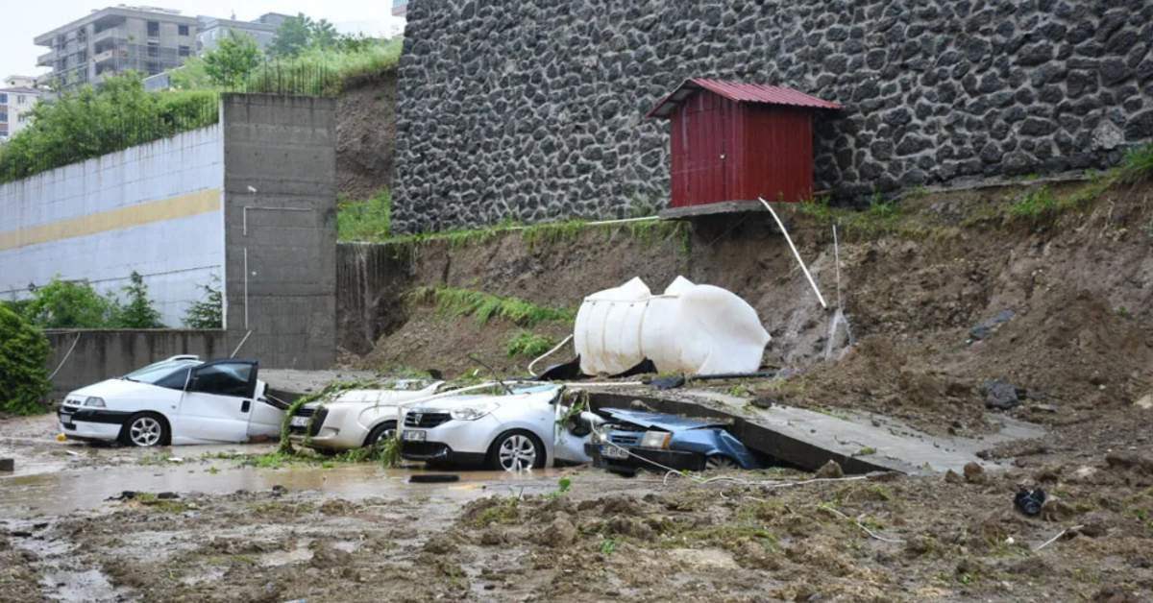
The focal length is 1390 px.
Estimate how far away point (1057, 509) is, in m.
10.469
